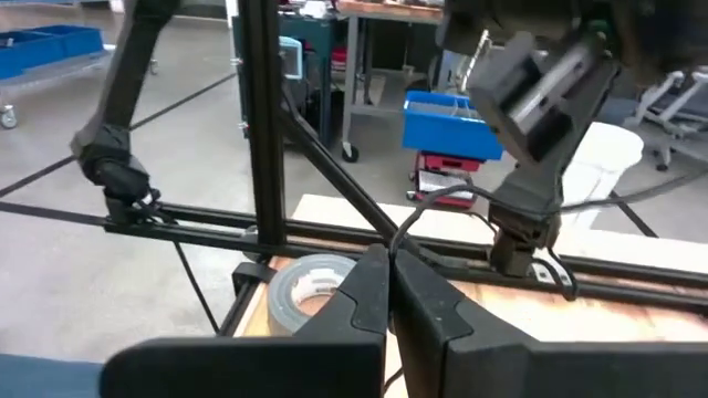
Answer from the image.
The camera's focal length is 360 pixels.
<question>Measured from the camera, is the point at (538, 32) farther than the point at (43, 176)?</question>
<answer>No</answer>
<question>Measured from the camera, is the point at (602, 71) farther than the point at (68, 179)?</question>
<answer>No</answer>
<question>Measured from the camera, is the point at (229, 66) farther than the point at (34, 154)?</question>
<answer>Yes</answer>
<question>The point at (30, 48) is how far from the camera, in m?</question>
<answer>2.88 metres</answer>
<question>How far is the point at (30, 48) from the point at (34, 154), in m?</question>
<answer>1.24 metres</answer>
